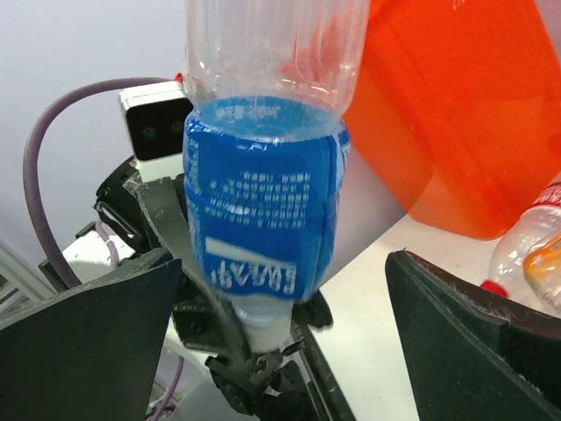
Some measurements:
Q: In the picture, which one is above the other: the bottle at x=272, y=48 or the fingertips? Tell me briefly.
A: In the picture, the bottle at x=272, y=48 is above the fingertips.
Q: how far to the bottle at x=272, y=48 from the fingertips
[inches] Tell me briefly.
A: The bottle at x=272, y=48 is located 3.0 inches from the end effector's fingertips.
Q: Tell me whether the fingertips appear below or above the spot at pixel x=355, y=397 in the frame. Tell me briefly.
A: The fingertips appear above the spot at pixel x=355, y=397 in the frame.
